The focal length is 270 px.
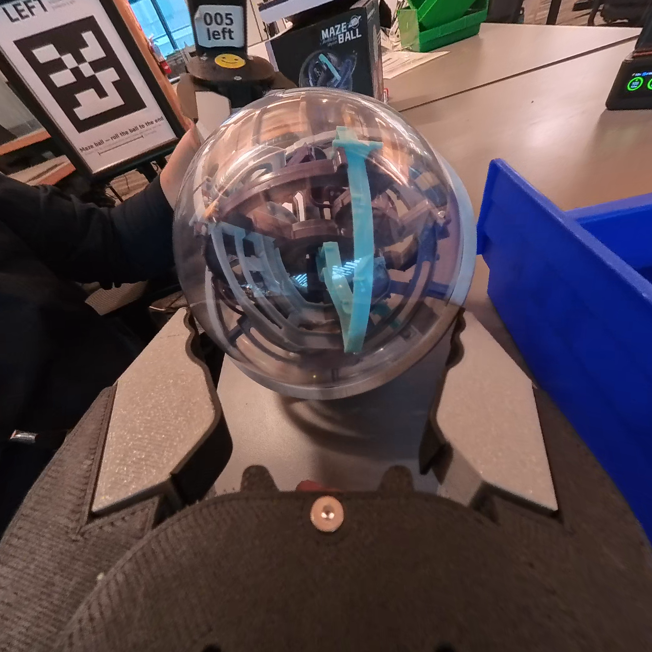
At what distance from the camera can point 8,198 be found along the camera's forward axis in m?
0.294

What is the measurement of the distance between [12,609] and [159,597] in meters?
0.024

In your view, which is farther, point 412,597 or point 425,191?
point 425,191

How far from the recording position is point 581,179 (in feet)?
0.926

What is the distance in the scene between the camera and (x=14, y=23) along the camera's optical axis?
50.0 centimetres

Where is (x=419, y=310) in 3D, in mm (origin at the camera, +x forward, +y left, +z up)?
(108, -37, 6)

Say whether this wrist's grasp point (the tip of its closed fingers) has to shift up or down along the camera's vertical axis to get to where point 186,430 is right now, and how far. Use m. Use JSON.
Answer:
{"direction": "down", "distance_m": 0.040}

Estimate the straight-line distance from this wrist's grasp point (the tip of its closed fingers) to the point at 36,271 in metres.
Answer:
0.329

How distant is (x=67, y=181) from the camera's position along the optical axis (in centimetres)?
135.1

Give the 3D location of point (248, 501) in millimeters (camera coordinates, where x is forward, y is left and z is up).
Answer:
(51, 15, -33)

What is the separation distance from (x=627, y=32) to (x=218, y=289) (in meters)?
0.947

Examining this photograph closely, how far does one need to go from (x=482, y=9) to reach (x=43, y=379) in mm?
1383

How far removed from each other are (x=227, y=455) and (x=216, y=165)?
4.18 inches

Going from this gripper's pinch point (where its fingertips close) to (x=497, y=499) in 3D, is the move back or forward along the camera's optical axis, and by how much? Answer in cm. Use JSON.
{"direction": "back", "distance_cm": 9.7}

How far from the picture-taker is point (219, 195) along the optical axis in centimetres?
10.5

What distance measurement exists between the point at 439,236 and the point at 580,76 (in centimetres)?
64.3

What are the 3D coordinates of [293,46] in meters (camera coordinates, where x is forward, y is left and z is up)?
(0.458, 0.055, 0.468)

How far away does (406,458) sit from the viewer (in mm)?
158

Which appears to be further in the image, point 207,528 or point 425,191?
point 425,191

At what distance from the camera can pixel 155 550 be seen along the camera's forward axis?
0.045 m

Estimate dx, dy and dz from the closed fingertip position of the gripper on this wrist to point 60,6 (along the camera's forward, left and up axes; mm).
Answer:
(359, 496, 582)

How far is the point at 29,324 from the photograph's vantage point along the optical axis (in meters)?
0.252

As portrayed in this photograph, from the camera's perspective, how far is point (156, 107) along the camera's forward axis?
612 millimetres

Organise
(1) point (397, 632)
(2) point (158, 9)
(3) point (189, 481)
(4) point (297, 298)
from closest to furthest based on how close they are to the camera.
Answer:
(1) point (397, 632), (3) point (189, 481), (4) point (297, 298), (2) point (158, 9)

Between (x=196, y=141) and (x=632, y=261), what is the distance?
1.288 feet

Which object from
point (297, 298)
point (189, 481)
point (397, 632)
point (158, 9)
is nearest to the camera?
point (397, 632)

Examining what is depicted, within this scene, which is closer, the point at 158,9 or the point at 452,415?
the point at 452,415
